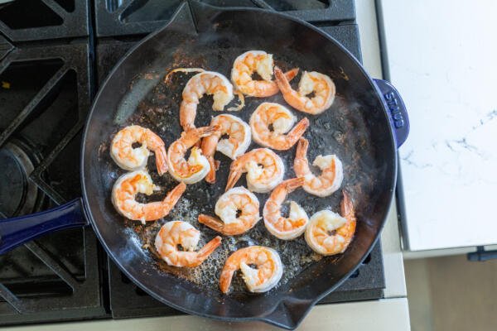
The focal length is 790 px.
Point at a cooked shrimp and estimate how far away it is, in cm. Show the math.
Pixel: (146, 188)
Edge pixels: (112, 192), (176, 203)
Size in the image = sqrt((176 - 112)**2 + (203 - 192)**2) = 65 px
Actual size ~ 6.4 cm
Depth = focal length * actual size / size in the image = 790 * 6.4 / 65 = 77.8 cm
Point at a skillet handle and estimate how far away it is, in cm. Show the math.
Pixel: (394, 110)
Edge pixels: (384, 80), (405, 140)
Size in the image = sqrt((405 - 384)**2 + (140 - 80)**2) = 64 px
Actual size ~ 6.1 cm
Depth = focal length * actual size / size in the image = 790 * 6.1 / 64 = 75.3 cm
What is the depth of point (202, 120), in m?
0.806
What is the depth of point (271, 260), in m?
0.765
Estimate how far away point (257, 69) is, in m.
0.803
